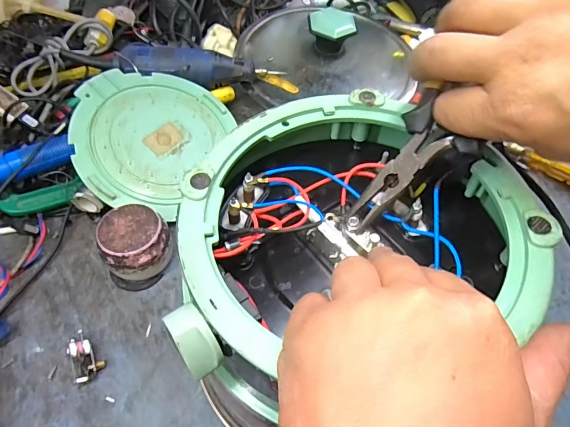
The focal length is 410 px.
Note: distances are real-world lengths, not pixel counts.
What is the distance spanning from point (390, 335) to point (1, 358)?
1.154ft

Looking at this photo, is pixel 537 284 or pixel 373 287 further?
pixel 537 284

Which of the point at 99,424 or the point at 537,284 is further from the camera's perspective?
the point at 99,424

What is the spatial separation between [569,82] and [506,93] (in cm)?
2.5

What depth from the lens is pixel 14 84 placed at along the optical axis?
0.492 m

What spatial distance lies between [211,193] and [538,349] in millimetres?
186

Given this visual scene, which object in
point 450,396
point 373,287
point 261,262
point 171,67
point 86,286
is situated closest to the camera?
point 450,396

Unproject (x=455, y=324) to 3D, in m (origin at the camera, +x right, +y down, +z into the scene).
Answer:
(0.062, 0.040, 0.147)

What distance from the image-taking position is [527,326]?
199 millimetres

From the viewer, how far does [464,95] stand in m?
0.221

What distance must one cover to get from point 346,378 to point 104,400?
0.263 metres

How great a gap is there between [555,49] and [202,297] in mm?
205

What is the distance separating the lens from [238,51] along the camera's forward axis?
1.862 feet

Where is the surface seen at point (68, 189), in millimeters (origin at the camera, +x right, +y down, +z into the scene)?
(-231, -25, 434)

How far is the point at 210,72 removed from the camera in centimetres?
49.0

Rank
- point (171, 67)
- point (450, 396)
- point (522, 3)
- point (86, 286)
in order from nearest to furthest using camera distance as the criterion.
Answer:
point (450, 396) → point (522, 3) → point (86, 286) → point (171, 67)

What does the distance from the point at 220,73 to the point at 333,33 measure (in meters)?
0.145

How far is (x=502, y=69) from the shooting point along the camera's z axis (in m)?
0.202

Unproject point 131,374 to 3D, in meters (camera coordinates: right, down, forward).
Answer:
(-0.128, 0.134, 0.339)

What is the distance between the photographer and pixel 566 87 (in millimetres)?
186

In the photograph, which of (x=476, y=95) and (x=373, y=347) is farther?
(x=476, y=95)

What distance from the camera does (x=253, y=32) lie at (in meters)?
0.588

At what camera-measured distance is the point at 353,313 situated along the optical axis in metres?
0.157
